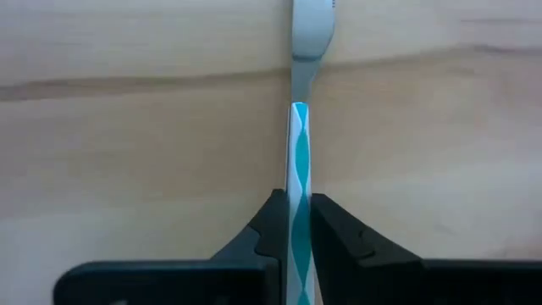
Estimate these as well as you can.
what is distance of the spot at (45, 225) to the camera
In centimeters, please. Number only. 9.9
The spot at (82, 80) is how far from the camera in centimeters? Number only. 10.1
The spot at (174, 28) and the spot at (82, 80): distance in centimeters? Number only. 4.0
